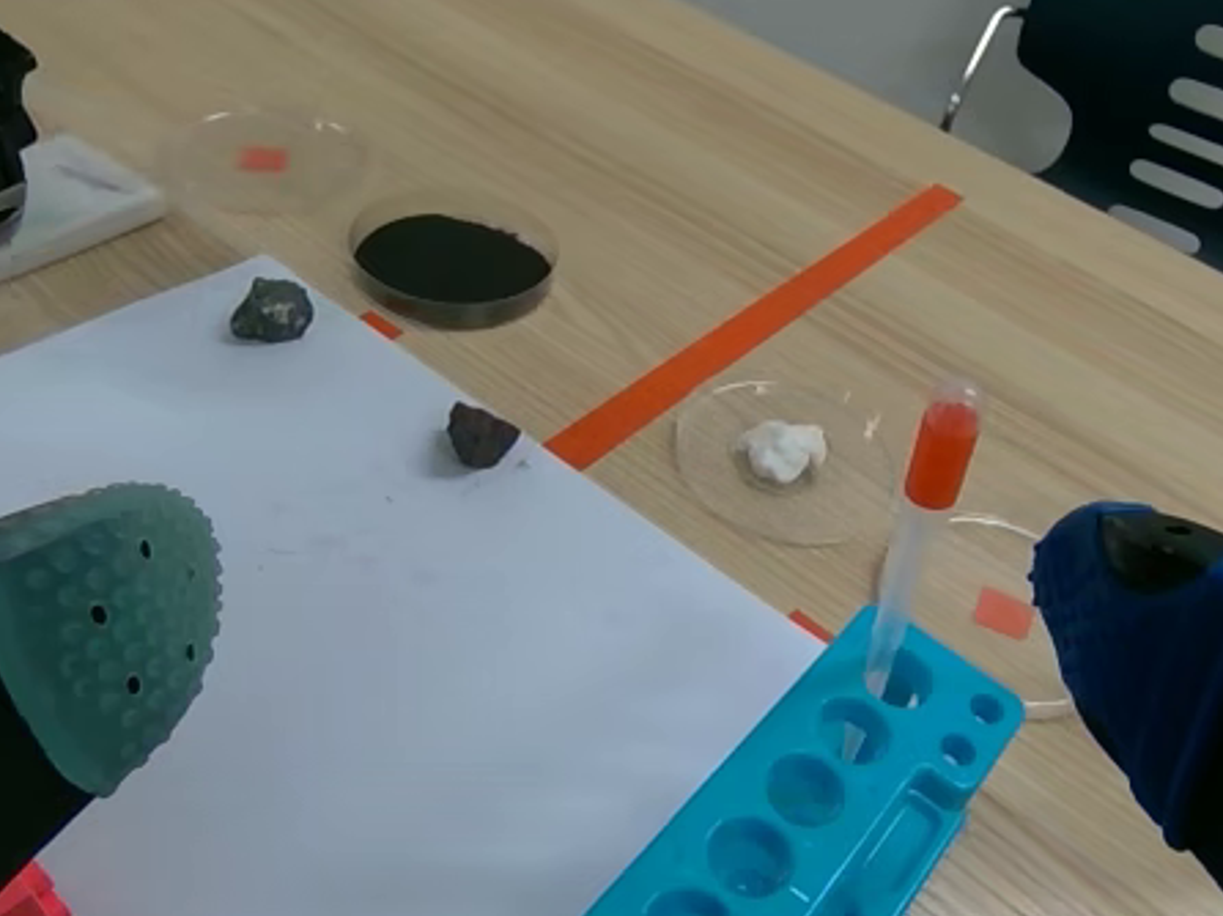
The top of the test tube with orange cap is 15.6 cm above the table.
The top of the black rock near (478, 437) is 1.6 cm above the table.
